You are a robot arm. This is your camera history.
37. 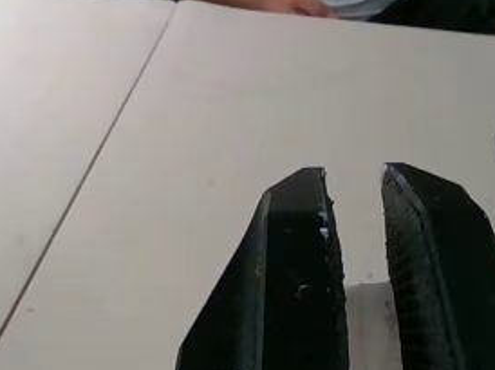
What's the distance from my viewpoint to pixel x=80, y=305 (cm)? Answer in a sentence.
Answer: I'd say 38 centimeters.
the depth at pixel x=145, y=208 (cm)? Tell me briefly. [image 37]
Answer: Roughly 44 centimeters from the viewpoint.
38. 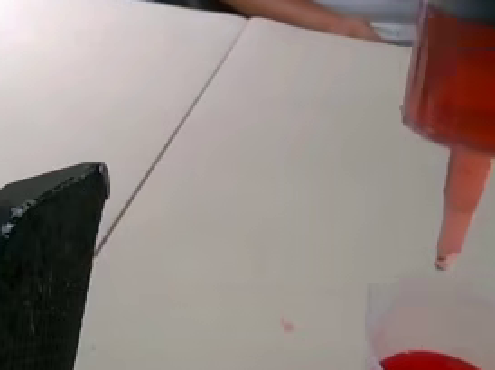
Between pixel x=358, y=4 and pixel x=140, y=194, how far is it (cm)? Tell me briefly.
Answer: Best guess: 68 centimeters.
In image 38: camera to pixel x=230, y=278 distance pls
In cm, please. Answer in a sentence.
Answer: Pixel x=230, y=278 sits about 40 centimeters away.
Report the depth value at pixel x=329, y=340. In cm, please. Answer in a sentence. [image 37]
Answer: The depth is 6 centimeters.
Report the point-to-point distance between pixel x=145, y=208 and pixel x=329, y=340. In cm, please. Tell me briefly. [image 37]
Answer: Looks like 38 centimeters.
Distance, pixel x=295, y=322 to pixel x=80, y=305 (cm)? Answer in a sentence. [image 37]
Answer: They're about 33 centimeters apart.
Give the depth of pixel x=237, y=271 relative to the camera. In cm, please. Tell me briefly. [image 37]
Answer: Around 8 centimeters.
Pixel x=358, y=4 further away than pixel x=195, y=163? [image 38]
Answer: Yes.
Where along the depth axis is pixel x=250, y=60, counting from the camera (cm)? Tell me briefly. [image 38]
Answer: Somewhere near 65 centimeters.
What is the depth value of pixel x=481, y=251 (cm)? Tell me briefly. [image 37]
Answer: Around 7 centimeters.
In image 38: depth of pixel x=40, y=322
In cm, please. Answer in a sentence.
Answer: The camera is 8 centimeters from pixel x=40, y=322.
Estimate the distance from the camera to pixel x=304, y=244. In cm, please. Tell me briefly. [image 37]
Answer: About 7 centimeters.
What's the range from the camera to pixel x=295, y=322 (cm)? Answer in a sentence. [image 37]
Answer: I'd estimate 6 centimeters.
